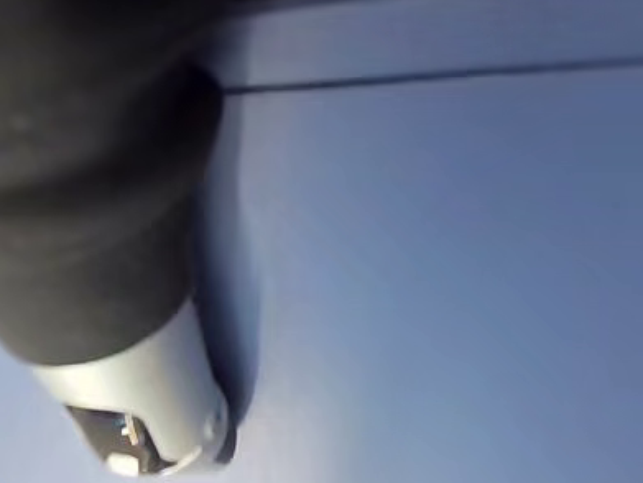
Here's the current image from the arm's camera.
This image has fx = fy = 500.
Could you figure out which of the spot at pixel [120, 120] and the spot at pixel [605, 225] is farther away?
Of the two, the spot at pixel [120, 120] and the spot at pixel [605, 225], the farther is the spot at pixel [605, 225].

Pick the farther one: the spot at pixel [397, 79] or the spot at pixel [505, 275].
Comparing the spot at pixel [397, 79] with the spot at pixel [505, 275], the object at greater depth is the spot at pixel [505, 275].

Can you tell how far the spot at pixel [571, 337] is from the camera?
Looking through the camera, the spot at pixel [571, 337] is about 4.3 in away.

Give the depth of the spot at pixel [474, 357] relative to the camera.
The spot at pixel [474, 357] is at a depth of 4.2 in.

